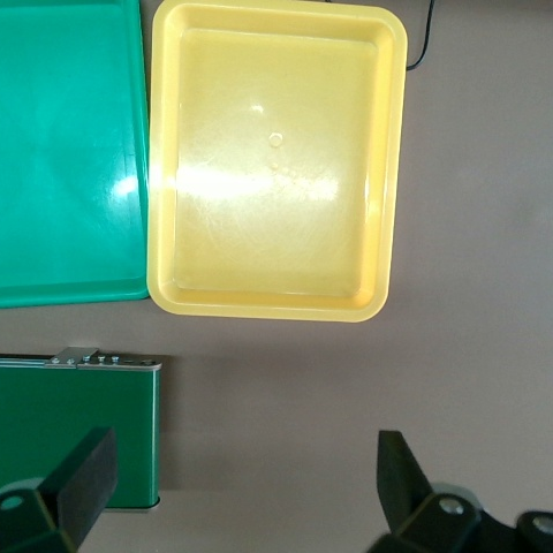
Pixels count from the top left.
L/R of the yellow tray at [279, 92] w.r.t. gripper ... right
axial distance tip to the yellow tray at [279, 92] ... 35.6 centimetres
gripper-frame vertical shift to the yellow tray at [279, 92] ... up by 22.5 centimetres
